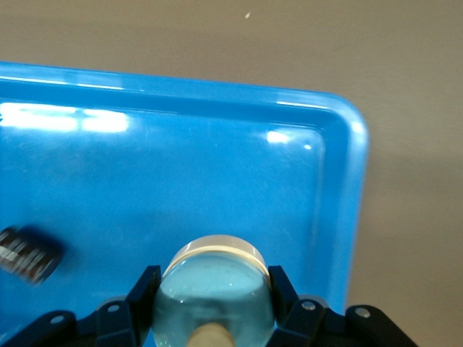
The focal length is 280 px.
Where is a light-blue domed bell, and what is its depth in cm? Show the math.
Location: (215, 296)
Endpoints: (158, 290), (271, 290)
Size in the image = 271 - 158 = 113 px
True size ≈ 5.2 cm
Depth = focal length × true size / size in the image = 280 × 5.2 / 113 = 12.9 cm
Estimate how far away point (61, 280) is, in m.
0.25
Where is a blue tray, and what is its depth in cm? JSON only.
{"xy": [218, 144], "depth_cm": 23.6}
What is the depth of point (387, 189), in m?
0.24
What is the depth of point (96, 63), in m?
0.23
